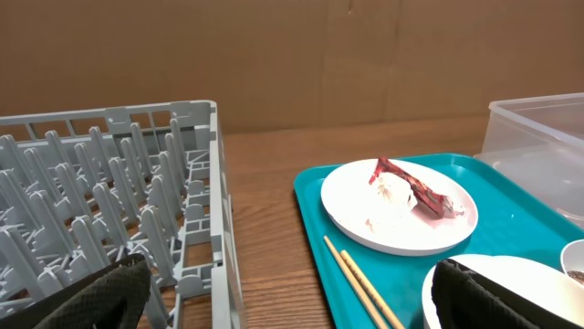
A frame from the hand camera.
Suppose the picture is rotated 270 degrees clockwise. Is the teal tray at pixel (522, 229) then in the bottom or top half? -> top
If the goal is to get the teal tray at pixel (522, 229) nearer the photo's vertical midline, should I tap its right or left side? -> right
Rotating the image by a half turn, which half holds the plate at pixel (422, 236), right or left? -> left
